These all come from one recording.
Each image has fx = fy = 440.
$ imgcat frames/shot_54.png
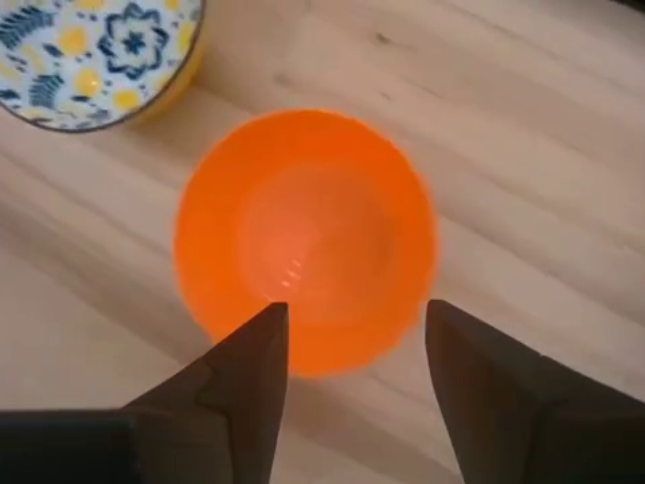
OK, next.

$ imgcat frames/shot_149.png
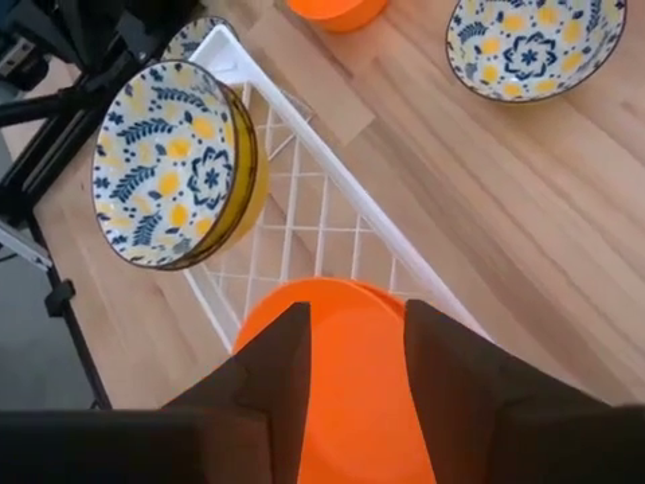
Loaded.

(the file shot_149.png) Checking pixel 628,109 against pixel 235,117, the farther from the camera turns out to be pixel 628,109.
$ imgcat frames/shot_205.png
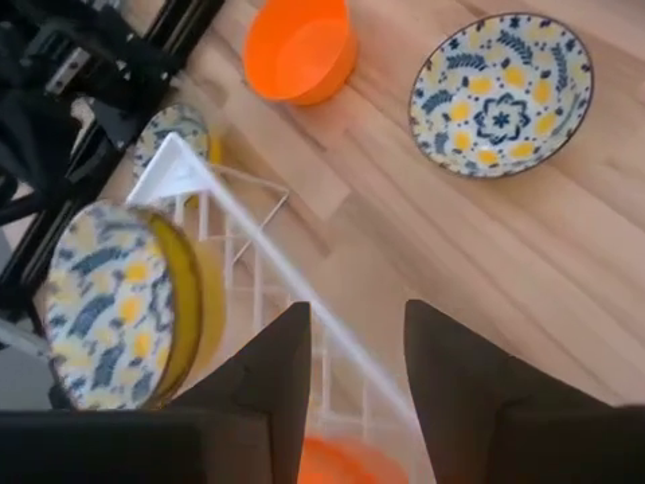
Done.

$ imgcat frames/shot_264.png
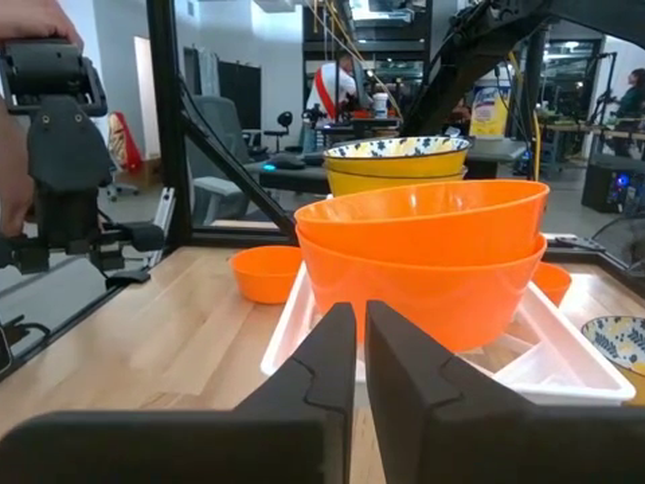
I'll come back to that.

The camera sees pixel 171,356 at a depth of 447 mm.
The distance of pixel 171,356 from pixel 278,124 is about 5696 mm.
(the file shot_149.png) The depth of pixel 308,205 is 452 mm.
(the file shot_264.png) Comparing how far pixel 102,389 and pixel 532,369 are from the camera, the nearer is pixel 532,369.
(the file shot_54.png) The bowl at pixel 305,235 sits 238 mm from the camera.
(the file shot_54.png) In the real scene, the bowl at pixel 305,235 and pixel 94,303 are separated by 134 mm, point to point.
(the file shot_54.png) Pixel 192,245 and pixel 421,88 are 143 mm apart.
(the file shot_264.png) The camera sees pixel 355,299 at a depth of 178 mm.
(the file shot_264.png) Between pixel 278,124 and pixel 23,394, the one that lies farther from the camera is pixel 278,124.
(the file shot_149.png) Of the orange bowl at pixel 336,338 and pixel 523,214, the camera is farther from pixel 523,214.
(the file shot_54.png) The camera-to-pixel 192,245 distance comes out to 208 mm.
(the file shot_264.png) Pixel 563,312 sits 558 mm from the camera.
